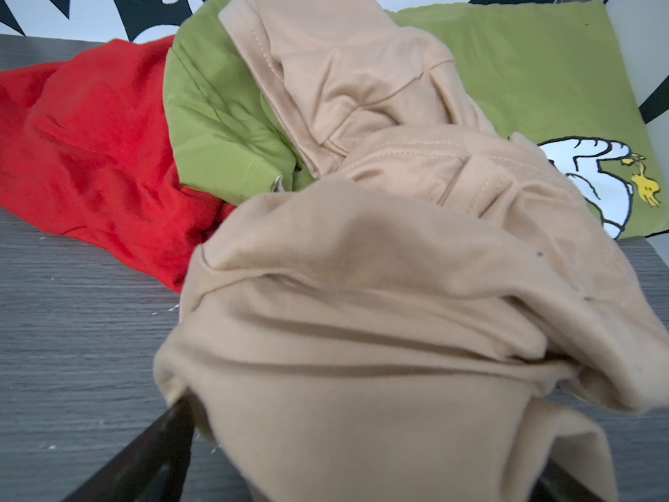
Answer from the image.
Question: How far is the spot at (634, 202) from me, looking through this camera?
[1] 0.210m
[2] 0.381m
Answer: 1

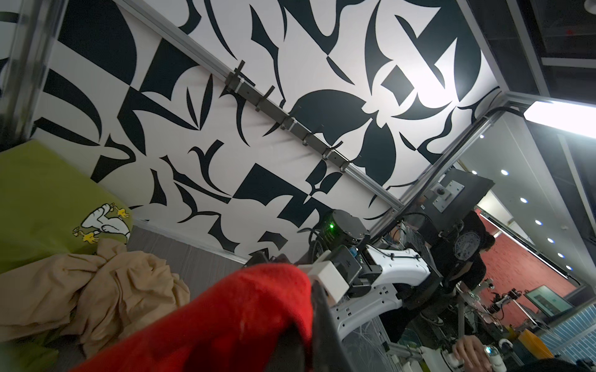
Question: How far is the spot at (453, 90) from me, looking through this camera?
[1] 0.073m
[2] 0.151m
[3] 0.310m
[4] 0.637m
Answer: 4

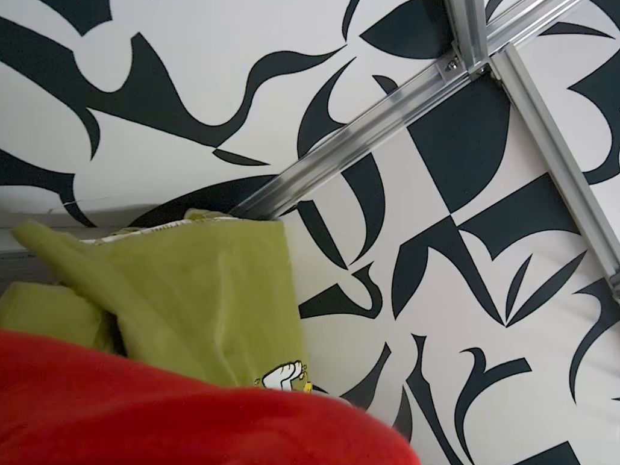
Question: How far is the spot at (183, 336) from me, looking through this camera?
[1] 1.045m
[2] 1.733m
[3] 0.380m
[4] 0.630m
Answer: 3

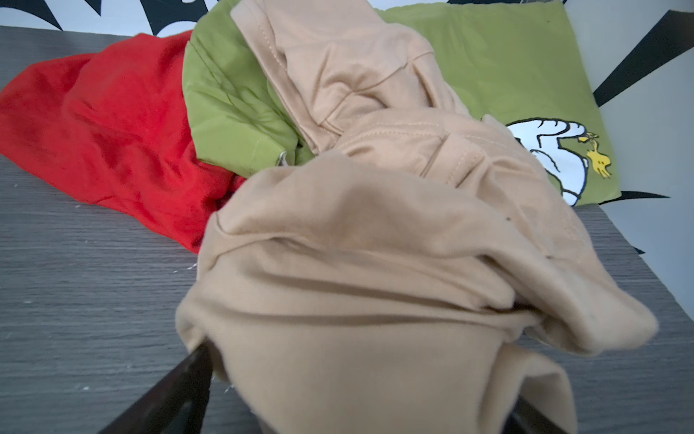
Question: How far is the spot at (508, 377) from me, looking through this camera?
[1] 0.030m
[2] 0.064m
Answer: 2

